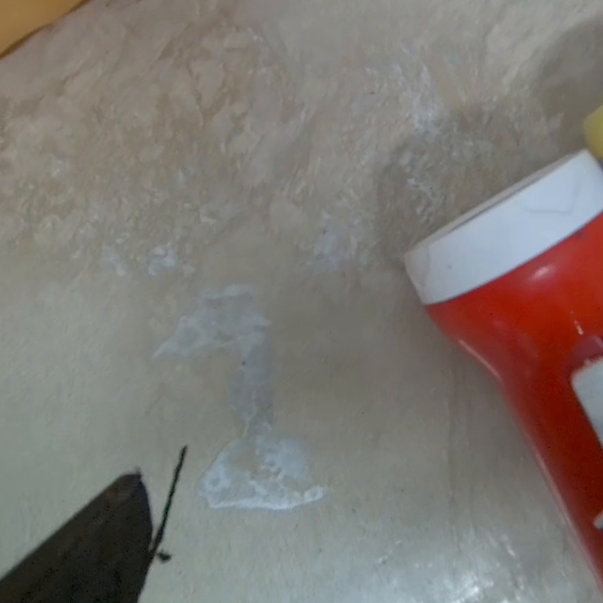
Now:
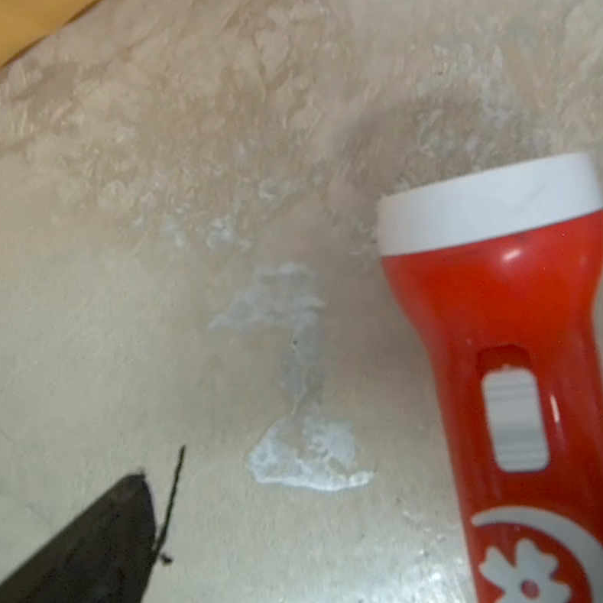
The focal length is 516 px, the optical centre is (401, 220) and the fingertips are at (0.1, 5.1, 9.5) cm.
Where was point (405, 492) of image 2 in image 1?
[360, 502]
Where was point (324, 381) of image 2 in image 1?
[274, 400]
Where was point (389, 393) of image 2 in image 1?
[339, 405]
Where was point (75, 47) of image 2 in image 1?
[5, 84]
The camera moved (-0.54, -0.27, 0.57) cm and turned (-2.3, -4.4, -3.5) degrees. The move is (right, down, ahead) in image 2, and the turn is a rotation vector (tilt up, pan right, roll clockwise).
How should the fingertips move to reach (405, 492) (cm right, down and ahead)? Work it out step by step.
In image 1: (360, 502)
Lens distortion: small
Corrected for the turn = (360, 502) rotated by (2.3, 4.4, 3.5) degrees = (384, 473)
Parallax in x = 384 - 405 = -21 px
Pixels from centre = 384 - 401 = -17 px
Depth = (focal length × move right - pixels from centre × move ahead) / parallax = (516 × (-0.54) - (-17) × 0.57) / (-21) = (-278.64 - (-9.69)) / (-21) = -268.95 / (-21) = 12.8 cm
Right of the camera ≈ 0.1 cm
Down from the camera ≈ 6.3 cm
From the fingertips = (right, down, depth) - fingertips = (0.1, 6.3, 12.8) - (0.1, 5.1, 9.5) = (0.0, 1.2, 3.3) cm
Between the fingers? no
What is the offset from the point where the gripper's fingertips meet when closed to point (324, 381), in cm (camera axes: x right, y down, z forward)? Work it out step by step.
In image 1: (274, 400)
Lens distortion: small
Corrected for the turn = (274, 400) rotated by (2.3, 4.4, 3.5) degrees = (307, 368)
Parallax in x = 307 - 324 = -17 px
Pixels from centre = 307 - 401 = -94 px
Depth = (focal length × move right - pixels from centre × move ahead) / parallax = (516 × (-0.54) - (-94) × 0.57) / (-17) = (-278.64 - (-53.58)) / (-17) = -225.06 / (-17) = 13.2 cm
Right of the camera ≈ -2.0 cm
Down from the camera ≈ 3.8 cm
From the fingertips = (right, down, depth) - fingertips = (-2.0, 3.8, 13.2) - (0.1, 5.1, 9.5) = (-2.1, -1.3, 3.7) cm
Between the fingers? no
